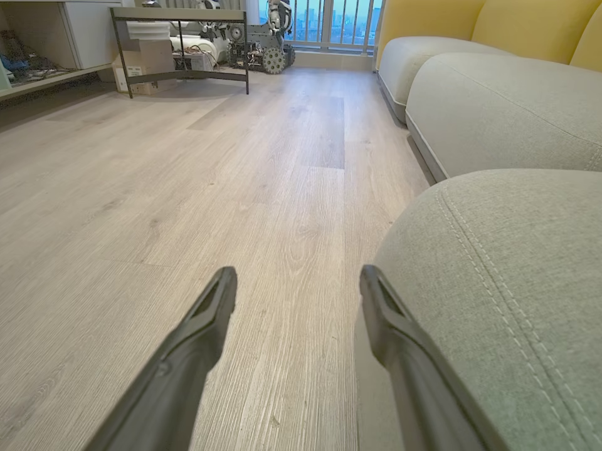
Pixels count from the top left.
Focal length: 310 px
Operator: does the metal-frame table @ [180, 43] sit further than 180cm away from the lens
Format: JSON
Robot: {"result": true}
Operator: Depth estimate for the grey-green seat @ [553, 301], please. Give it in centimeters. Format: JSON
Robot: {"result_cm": 16}
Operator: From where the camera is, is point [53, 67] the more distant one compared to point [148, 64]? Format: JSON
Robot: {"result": false}
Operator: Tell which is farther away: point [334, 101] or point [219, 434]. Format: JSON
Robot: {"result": "point [334, 101]"}
